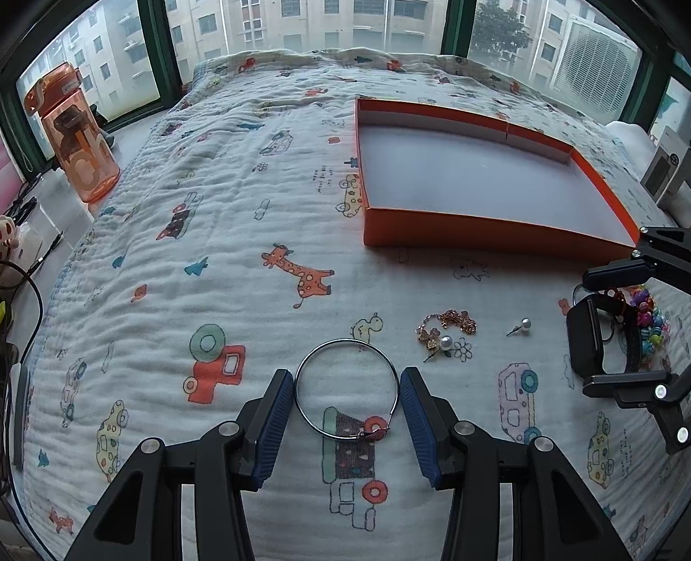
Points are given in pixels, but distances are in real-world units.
line length the point at (287, 361) to the point at (139, 179)	279 mm
line length the point at (525, 143) to the point at (240, 341)	373 mm
line length the point at (216, 284) to the point at (555, 465)	180 mm
distant one of the point at (287, 361), the point at (555, 465)	the point at (287, 361)
camera range gap the point at (473, 173) over the point at (240, 341)	89 mm
the point at (216, 284) observed depth	156 mm
